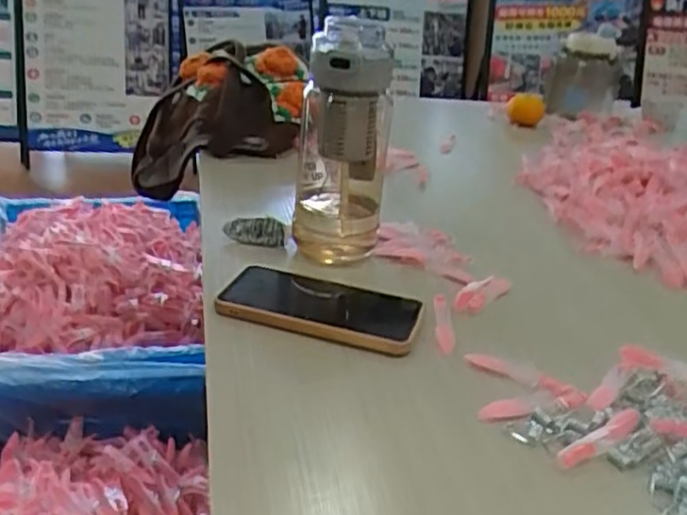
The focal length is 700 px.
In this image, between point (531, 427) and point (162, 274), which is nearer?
point (531, 427)

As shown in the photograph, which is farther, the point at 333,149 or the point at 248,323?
the point at 333,149

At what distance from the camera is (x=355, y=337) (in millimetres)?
511

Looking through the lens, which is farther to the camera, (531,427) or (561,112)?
(561,112)

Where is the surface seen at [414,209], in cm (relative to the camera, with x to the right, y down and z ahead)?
(10.5, -7.0, 102.7)

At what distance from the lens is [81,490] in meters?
0.84

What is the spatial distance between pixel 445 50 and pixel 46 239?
1644 mm

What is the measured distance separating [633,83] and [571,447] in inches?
92.37

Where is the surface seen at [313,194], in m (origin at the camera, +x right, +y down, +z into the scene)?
(-0.027, -0.057, 0.628)

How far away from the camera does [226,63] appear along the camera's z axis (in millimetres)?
919

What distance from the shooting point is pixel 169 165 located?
3.076ft

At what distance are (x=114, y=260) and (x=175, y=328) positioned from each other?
0.19 metres

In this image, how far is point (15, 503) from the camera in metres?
0.81

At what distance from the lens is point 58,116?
2644 millimetres

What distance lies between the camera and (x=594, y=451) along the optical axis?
1.380ft

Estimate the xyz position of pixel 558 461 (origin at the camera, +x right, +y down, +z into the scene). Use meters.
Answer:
(0.129, 0.122, 0.420)

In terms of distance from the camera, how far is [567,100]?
3.998 ft

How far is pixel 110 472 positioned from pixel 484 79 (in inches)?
76.34

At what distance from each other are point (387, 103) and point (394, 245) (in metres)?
0.14

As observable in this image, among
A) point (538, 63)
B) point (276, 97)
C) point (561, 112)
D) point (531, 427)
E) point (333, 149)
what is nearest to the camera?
point (531, 427)

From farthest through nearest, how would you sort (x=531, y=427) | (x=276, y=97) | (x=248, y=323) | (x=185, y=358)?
(x=185, y=358) → (x=276, y=97) → (x=248, y=323) → (x=531, y=427)

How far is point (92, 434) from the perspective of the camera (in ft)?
3.31

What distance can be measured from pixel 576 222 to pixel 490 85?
1.75 meters
